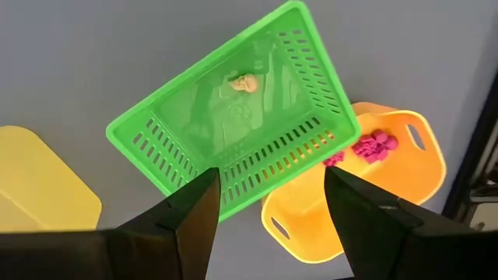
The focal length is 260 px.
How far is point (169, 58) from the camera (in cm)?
20.6
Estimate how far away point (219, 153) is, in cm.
24.4
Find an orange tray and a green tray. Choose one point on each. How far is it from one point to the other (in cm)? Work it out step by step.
Orange tray: pixel (408, 174), depth ≈ 24.7 cm
Green tray: pixel (261, 133), depth ≈ 24.2 cm
Difference across the image ≈ 15.0 cm
Depth difference = 24.7 - 24.2 = 0.5 cm
Total distance = sqrt(difference across the image^2 + depth difference^2) = sqrt(15.0^2 + 0.5^2) = 15.0 cm
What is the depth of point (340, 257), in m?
0.33
